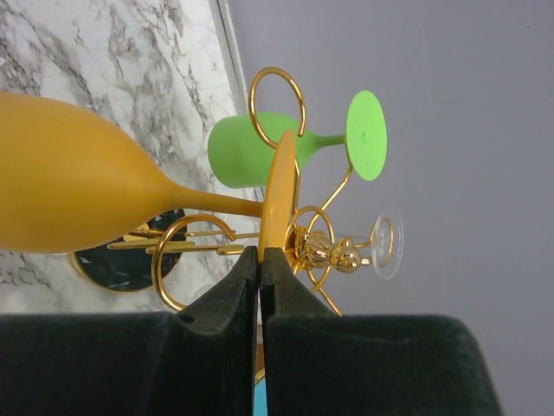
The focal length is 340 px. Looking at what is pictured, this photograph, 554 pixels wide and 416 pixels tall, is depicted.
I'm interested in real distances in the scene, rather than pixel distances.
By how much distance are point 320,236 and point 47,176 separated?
0.173 meters

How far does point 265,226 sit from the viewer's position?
0.449 ft

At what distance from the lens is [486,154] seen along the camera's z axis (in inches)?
16.26

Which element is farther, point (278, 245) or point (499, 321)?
point (499, 321)

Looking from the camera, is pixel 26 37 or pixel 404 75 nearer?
pixel 26 37

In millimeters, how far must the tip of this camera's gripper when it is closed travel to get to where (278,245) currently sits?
7

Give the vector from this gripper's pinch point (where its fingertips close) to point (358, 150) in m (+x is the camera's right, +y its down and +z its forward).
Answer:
(0.074, -0.068, 0.135)

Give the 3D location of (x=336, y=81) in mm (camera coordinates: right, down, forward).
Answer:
(85, -189, 503)

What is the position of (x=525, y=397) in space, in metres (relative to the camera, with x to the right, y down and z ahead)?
(0.356, 0.271, 0.487)

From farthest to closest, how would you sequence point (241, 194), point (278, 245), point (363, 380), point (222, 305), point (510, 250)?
point (241, 194) > point (510, 250) > point (278, 245) > point (222, 305) > point (363, 380)

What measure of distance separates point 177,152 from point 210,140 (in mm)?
160

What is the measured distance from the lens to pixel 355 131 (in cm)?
28.1

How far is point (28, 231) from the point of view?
0.472 feet

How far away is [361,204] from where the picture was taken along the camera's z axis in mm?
548

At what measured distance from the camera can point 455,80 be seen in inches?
16.01

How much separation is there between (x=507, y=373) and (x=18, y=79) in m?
0.730

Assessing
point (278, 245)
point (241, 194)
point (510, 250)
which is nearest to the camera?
point (278, 245)

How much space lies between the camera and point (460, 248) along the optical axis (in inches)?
18.61

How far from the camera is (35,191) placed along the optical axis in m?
0.137

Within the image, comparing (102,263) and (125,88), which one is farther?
(125,88)

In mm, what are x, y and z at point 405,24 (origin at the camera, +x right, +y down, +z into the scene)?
(158, -229, 419)

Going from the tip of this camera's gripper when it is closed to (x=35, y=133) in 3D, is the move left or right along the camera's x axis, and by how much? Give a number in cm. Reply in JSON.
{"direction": "left", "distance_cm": 9.4}

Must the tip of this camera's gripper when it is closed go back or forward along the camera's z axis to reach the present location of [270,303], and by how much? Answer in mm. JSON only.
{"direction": "back", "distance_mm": 65}

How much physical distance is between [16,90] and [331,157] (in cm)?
41.5

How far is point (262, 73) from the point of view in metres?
0.200

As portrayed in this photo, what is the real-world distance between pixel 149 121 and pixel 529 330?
1.925ft

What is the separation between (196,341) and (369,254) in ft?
0.931
